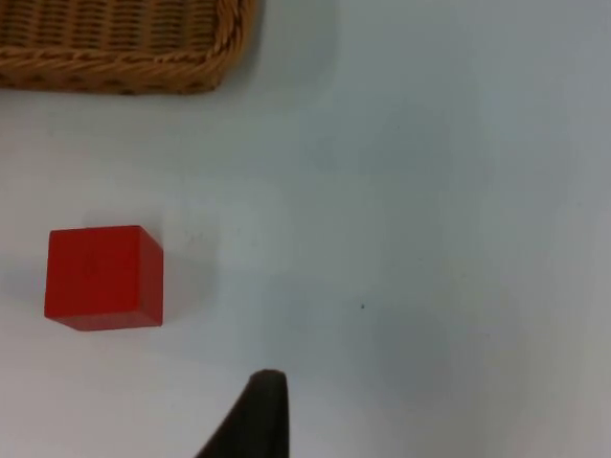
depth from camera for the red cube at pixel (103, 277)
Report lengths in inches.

about 13.4 in

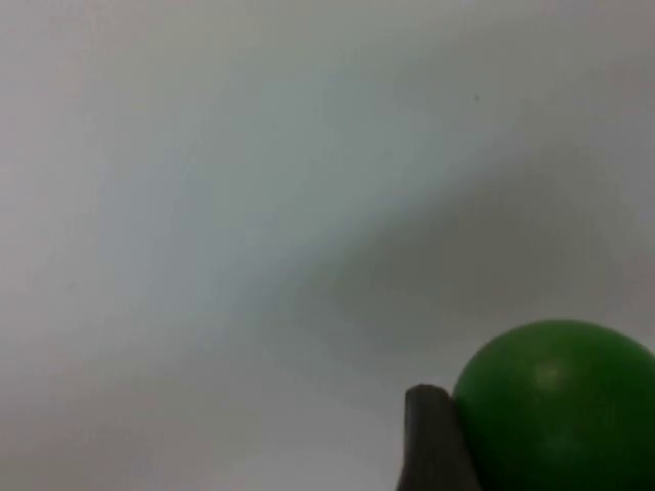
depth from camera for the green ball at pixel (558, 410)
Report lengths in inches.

about 3.9 in

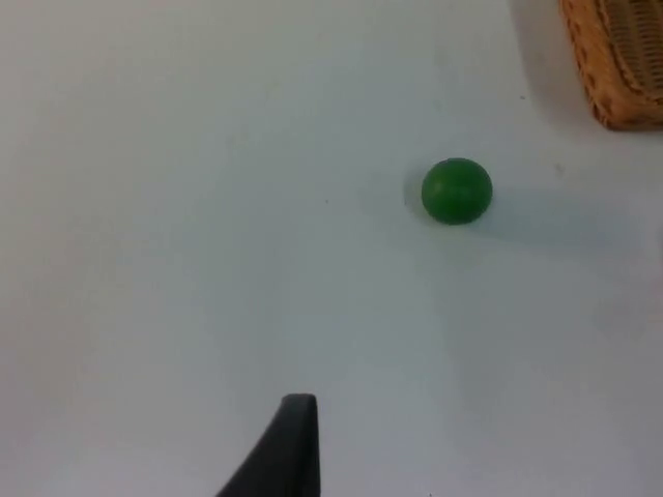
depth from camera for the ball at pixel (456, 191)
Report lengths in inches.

about 15.4 in

